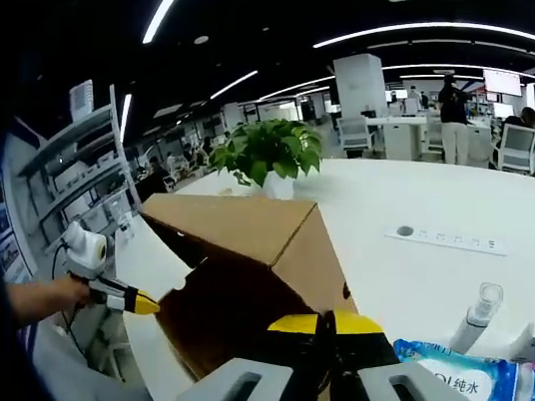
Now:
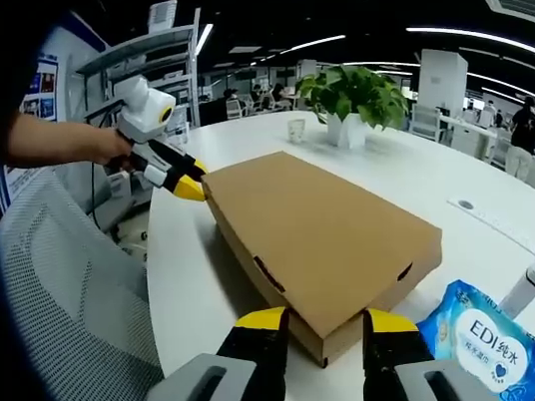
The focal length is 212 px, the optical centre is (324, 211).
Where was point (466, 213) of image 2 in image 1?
[406, 241]
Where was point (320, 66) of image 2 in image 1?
[242, 107]
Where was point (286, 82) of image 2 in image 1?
[214, 132]
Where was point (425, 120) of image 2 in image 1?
[353, 130]
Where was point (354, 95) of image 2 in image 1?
[267, 152]
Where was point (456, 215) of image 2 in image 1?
[396, 247]
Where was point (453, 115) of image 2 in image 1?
[379, 114]
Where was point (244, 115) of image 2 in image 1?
[182, 178]
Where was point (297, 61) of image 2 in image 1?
[220, 108]
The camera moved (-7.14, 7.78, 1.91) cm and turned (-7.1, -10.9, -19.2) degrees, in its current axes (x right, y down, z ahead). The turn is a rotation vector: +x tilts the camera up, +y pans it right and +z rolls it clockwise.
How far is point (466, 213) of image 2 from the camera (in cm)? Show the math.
In image 1: (406, 241)
Lens distortion: too large to triangulate
Depth by eye ≈ 38.1 cm
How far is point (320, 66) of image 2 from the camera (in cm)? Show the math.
In image 1: (242, 107)
Lens distortion: too large to triangulate
Depth by eye ≈ 546.2 cm
